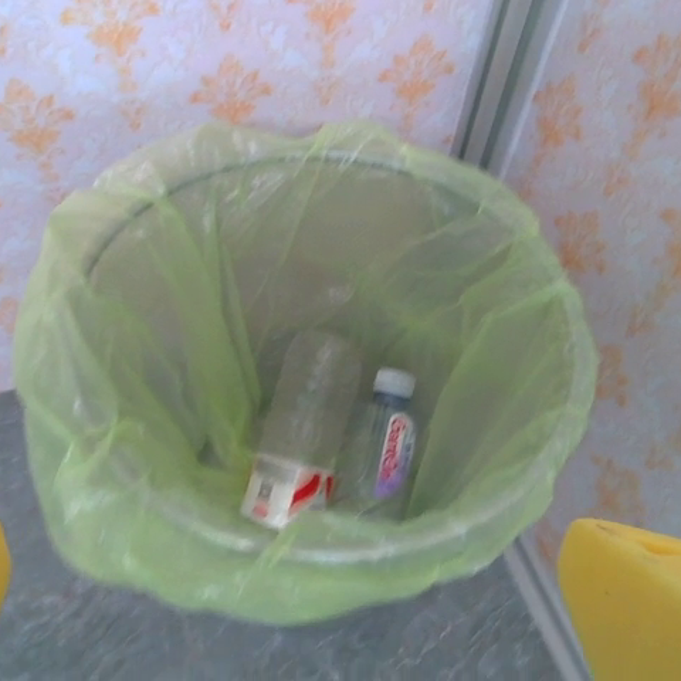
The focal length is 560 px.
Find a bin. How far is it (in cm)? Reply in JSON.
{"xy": [50, 426], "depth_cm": 22.6}
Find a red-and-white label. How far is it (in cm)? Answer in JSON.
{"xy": [290, 490], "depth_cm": 41.8}
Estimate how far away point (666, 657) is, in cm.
7.0
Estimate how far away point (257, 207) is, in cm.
37.2
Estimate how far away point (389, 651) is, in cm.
42.8
